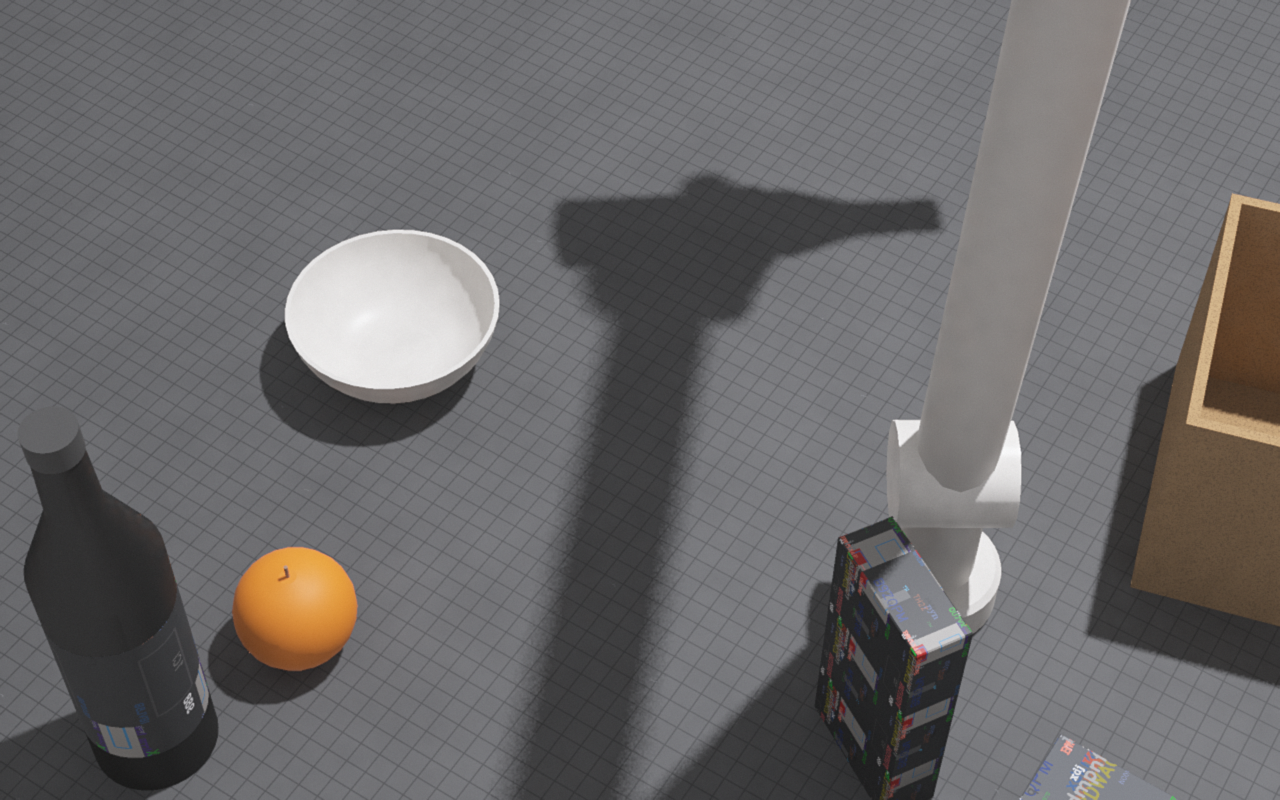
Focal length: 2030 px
[request] Please tell me the depth of pixel (140, 658) as seen from the camera. Use m.
[reply] about 1.12 m
[request] The bowl at pixel (392, 315) — depth (m)?
[reply] about 1.46 m
[request] How far does pixel (134, 327) lie from the point of view of this shot (m)?
[reply] about 1.45 m
[request] distance from the bottle at pixel (113, 616) to pixel (198, 432) (m)?
[reply] about 0.33 m
